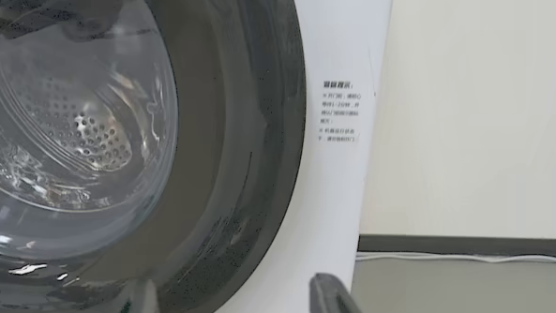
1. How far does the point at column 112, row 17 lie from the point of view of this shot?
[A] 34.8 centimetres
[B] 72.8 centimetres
[A] 34.8 centimetres
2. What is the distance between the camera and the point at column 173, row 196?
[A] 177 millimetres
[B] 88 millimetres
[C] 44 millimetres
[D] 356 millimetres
[D] 356 millimetres
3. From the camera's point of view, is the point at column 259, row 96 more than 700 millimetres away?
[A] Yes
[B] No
[B] No
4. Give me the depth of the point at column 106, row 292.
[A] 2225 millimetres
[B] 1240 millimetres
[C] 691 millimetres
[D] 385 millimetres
[D] 385 millimetres
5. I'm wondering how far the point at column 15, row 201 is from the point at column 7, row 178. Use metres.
0.022 metres
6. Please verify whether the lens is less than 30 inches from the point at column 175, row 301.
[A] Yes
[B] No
[A] Yes
